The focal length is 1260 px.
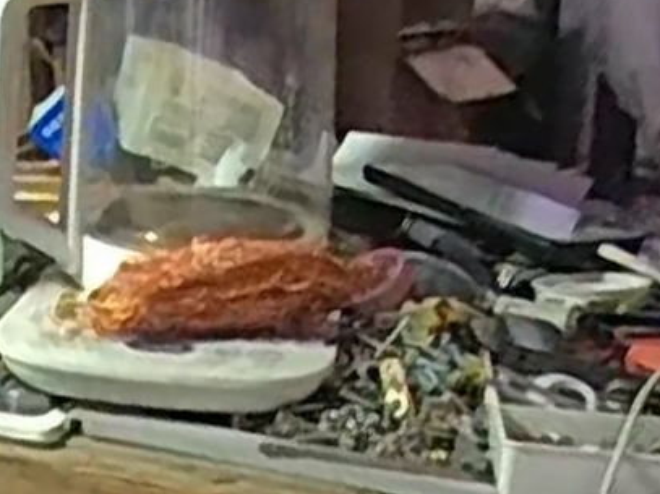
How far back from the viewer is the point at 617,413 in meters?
0.579

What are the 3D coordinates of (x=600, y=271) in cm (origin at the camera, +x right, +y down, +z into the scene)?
(14.0, 1.2, 67.9)

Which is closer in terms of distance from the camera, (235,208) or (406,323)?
(406,323)

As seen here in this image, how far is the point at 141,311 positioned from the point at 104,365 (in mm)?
35

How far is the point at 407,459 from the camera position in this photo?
57.0 centimetres

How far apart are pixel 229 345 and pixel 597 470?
18.1 cm

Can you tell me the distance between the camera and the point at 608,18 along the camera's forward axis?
2.197 meters

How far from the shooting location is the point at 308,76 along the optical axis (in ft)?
2.381

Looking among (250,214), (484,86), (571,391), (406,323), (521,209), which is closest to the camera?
(571,391)

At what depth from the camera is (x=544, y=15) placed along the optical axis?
2.198 metres

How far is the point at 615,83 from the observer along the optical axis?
7.685 feet

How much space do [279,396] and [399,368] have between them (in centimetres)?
6.2

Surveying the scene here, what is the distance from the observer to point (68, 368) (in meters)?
0.586

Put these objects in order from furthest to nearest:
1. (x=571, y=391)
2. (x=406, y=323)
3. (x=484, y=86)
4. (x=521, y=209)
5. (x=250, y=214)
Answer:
(x=484, y=86) > (x=521, y=209) > (x=250, y=214) > (x=406, y=323) > (x=571, y=391)

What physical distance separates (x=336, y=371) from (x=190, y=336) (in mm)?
73

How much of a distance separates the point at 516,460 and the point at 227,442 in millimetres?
131

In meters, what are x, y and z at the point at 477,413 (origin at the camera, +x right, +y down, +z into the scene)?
(0.066, 0.076, 0.587)

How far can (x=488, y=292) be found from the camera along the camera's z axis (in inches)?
26.66

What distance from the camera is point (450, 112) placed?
206.6 centimetres

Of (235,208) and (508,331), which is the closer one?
(508,331)

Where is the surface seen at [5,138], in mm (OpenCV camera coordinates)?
(-166, -56, 633)

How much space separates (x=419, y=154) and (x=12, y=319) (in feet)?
1.100
